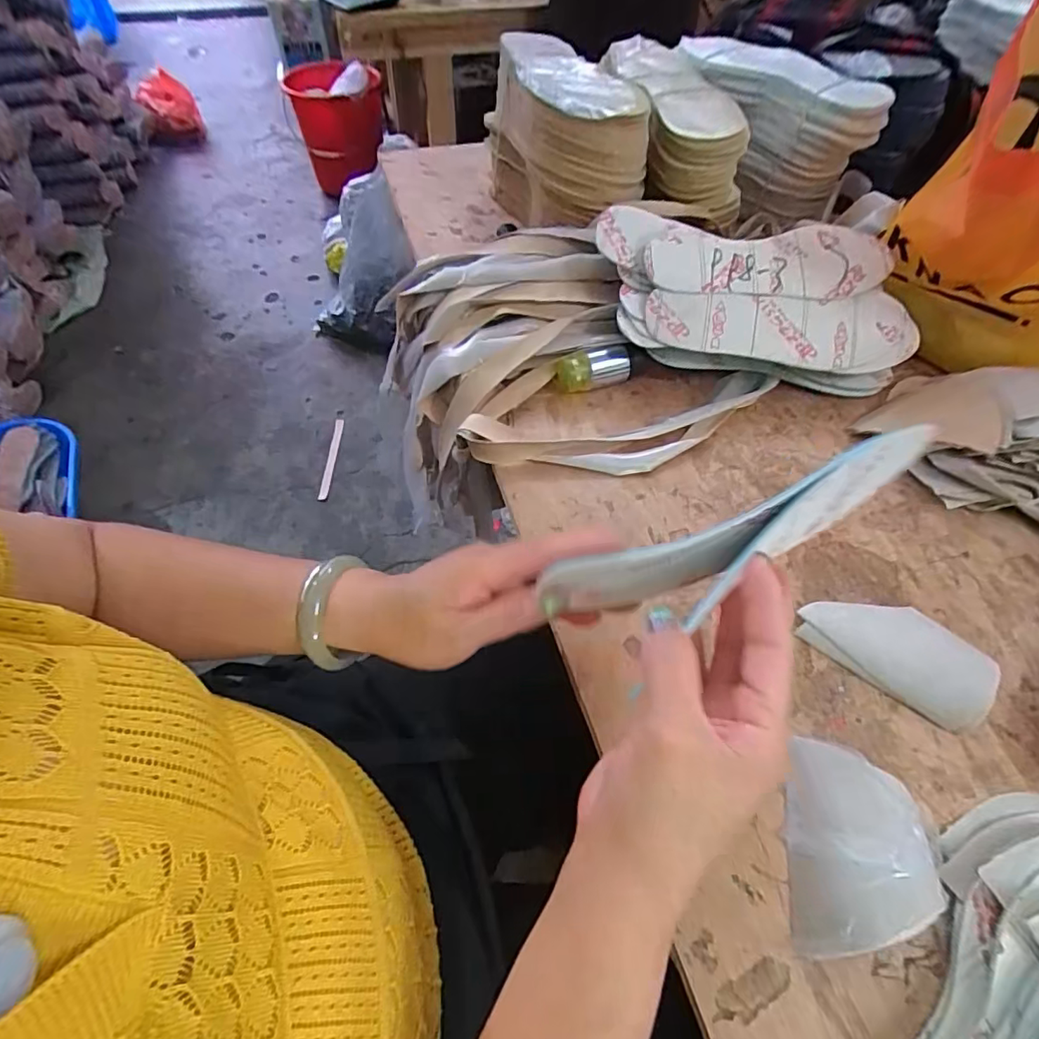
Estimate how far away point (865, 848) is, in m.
0.273
